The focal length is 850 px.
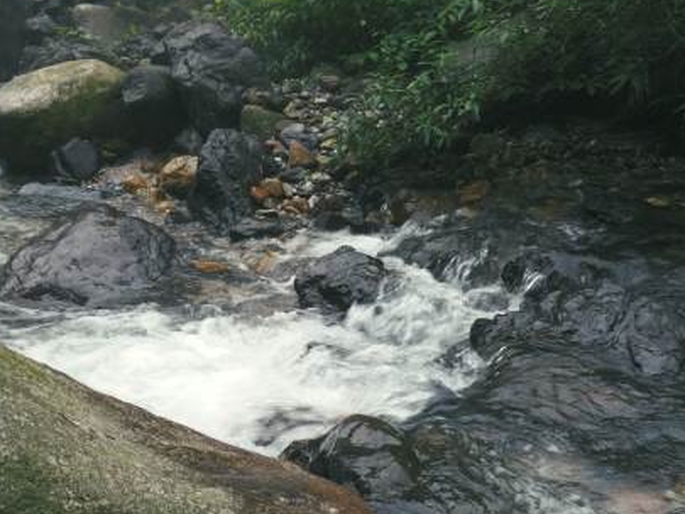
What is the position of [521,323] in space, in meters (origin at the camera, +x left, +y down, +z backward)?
(-1.28, 0.48, -6.07)

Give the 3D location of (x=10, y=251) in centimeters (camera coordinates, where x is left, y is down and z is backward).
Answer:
(328, -6, -830)

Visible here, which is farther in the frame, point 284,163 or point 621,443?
point 284,163

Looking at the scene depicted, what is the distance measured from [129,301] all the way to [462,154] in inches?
154

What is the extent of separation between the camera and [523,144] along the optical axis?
891 centimetres

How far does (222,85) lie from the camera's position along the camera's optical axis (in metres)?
10.6

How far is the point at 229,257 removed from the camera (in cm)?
816

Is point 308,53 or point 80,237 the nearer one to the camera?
point 80,237

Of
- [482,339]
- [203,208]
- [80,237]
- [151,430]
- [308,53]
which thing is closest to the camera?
[151,430]

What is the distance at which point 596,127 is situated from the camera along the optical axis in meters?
9.02

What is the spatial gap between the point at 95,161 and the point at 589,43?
5971mm

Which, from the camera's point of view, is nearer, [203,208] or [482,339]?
[482,339]

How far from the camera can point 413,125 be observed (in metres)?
8.81

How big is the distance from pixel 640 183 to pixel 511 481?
15.3 ft

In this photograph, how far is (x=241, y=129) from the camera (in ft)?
34.3

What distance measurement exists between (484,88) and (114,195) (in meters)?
4.50

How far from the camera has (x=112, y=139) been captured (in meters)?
10.8

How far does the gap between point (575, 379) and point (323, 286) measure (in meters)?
2.39

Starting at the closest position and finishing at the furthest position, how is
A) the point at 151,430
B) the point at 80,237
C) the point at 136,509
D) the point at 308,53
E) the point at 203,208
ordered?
the point at 136,509, the point at 151,430, the point at 80,237, the point at 203,208, the point at 308,53

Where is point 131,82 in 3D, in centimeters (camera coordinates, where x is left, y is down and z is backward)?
(273, -226, -1093)

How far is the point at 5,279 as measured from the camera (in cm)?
736

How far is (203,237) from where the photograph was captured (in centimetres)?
871

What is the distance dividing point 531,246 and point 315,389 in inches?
102
